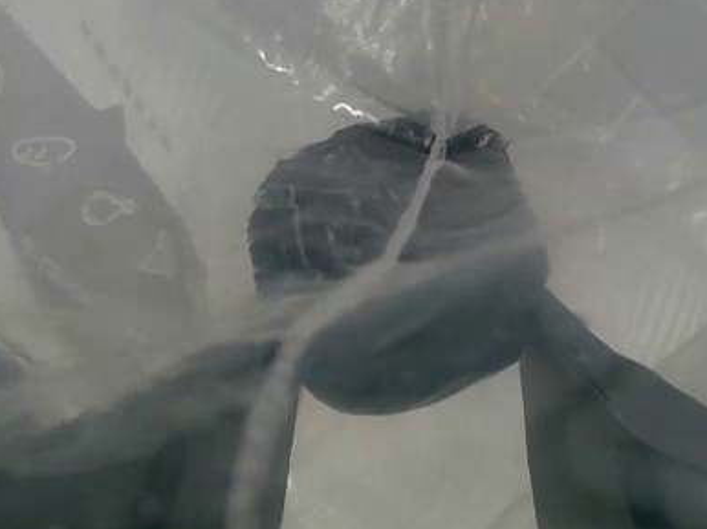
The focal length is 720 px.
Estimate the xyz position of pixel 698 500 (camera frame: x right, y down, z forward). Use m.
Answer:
(0.027, 0.019, 0.056)

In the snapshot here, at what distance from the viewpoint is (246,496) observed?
4.07 inches

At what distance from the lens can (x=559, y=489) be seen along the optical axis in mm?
110

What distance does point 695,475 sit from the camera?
2.33 inches

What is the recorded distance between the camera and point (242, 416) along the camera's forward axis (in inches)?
3.94

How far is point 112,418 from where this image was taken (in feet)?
0.282

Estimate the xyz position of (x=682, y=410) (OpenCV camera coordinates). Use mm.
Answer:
(39, 17, 82)

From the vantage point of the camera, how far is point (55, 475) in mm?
59

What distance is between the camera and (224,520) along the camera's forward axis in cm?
9.2

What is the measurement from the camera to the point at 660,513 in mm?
65

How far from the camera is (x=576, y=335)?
0.110 metres
